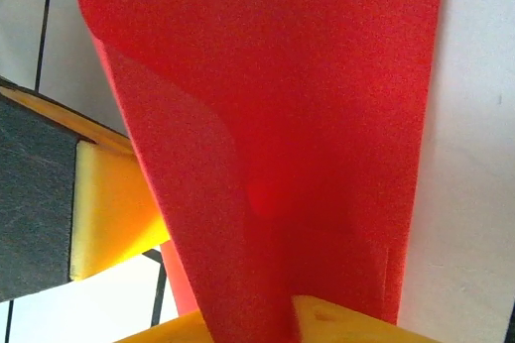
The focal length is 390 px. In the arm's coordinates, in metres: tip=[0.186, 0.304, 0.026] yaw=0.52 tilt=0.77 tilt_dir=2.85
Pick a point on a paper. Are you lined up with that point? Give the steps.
Paper: pixel (279, 79)
Spot straight below the gripper: (300, 302)
Offset right in the image ~ 0.004 m
Offset up in the image ~ 0.058 m
Image right, in the arm's axes = (cos(yaw), sin(yaw)) = (cos(0.52), sin(0.52)) = (0.868, 0.497)
Image up, in the arm's axes = (-sin(yaw), cos(yaw)) = (-0.497, 0.868)
Move = offset right * image right + offset up * image up = 0.004 * (0.868, 0.497) + 0.058 * (-0.497, 0.868) = (-0.025, 0.052) m
Goal = tip + move = (0.186, 0.304) + (-0.025, 0.052) = (0.161, 0.356) m
Distance to move = sqrt((-0.025)**2 + 0.052**2) = 0.058 m
Lined up (within 0.02 m)? 0.058 >= 0.02, so no
